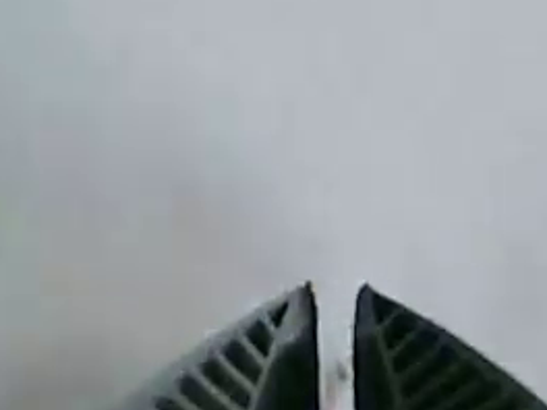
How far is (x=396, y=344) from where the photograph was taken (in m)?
0.12

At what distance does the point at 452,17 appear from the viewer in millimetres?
201

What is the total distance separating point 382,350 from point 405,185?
0.08m

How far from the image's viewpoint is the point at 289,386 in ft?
0.38

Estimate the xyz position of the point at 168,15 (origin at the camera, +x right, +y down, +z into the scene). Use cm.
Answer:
(-2.2, -3.9, 19.5)

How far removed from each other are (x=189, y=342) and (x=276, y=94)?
0.05m

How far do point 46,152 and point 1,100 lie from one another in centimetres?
1.4

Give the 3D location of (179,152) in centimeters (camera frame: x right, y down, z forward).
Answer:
(-1.8, -1.0, 18.6)

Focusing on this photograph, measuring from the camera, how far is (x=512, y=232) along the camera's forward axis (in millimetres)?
187

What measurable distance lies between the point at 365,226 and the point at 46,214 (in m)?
0.06

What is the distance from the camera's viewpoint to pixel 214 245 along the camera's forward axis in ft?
0.59

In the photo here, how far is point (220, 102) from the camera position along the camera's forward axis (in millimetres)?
190

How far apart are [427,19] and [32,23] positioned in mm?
82

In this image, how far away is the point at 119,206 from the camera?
181mm

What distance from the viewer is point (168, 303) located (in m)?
0.18

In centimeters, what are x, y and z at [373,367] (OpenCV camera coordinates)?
(1.3, 2.0, 11.8)

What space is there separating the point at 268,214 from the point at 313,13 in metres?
0.05

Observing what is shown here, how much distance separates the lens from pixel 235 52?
19.3 cm
